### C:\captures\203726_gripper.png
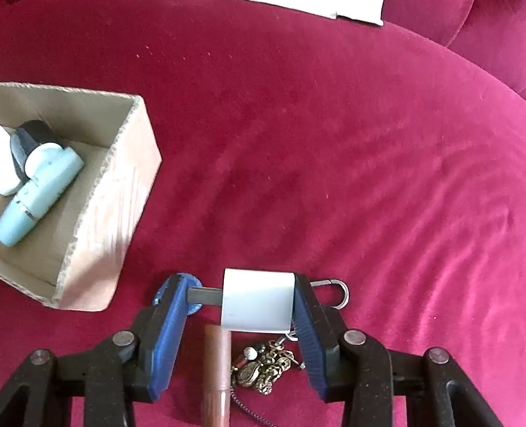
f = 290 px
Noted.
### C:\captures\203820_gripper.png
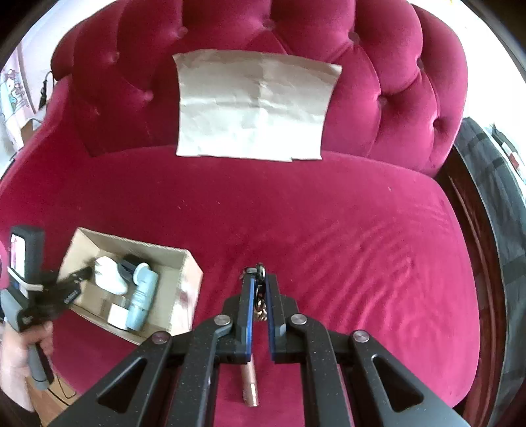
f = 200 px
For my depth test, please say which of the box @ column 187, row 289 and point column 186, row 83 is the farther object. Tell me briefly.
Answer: It would be point column 186, row 83.
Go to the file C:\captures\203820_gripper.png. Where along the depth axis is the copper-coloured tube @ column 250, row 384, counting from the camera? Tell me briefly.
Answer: Somewhere near 18.5 cm.
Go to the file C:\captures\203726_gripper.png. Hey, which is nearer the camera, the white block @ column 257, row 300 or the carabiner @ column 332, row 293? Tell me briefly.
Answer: Closer: the white block
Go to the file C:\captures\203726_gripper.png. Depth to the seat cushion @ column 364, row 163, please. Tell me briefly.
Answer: I'd say 21.9 cm.
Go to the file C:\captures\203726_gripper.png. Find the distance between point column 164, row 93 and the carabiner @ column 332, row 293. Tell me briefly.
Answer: Best guess: 20.2 cm.
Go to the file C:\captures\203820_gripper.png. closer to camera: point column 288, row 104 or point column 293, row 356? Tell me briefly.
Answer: Point column 293, row 356 is nearer.
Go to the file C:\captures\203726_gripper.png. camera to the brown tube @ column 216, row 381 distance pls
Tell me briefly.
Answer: The brown tube @ column 216, row 381 sits about 15.2 cm away.
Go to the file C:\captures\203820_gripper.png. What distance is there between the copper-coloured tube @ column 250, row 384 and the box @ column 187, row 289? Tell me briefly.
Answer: I'd say 14.0 cm.
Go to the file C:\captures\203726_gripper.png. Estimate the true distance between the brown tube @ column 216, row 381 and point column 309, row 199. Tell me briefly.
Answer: I get 13.5 cm.
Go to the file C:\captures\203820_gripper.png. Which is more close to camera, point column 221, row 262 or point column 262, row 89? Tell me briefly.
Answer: Looks like point column 221, row 262.
